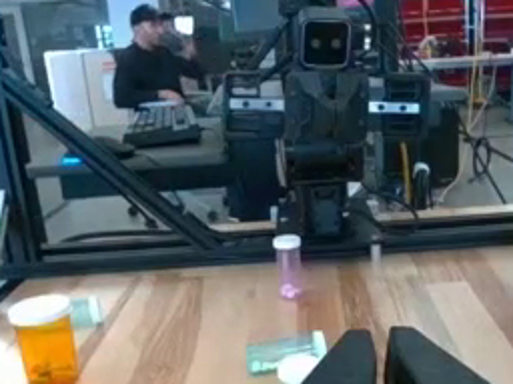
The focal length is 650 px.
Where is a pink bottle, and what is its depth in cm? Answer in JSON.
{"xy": [285, 243], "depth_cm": 64.3}
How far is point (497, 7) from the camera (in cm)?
443.6
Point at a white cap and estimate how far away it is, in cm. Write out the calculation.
Position in the image: (37, 311)
Opposite edges: (8, 316), (69, 305)
Size in the image = sqrt((69 - 8)^2 + (316 - 305)^2) = 62 px
True size: about 4.5 cm
Depth = focal length * true size / size in the image = 650 * 4.5 / 62 = 47.2 cm
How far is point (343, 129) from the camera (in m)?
0.558
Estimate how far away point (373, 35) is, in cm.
64.5
